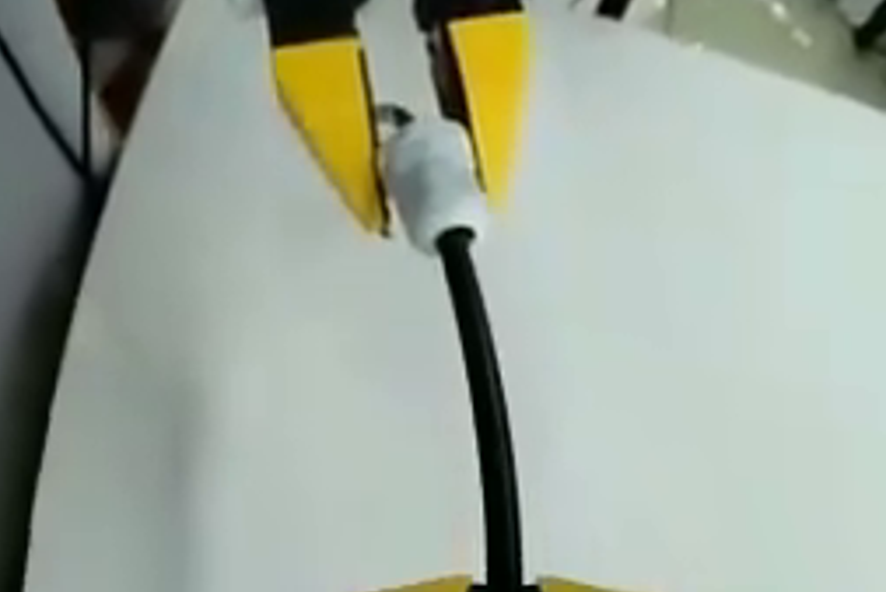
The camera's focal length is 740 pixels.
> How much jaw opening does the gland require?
~1.9 cm
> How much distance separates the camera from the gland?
~15.9 cm
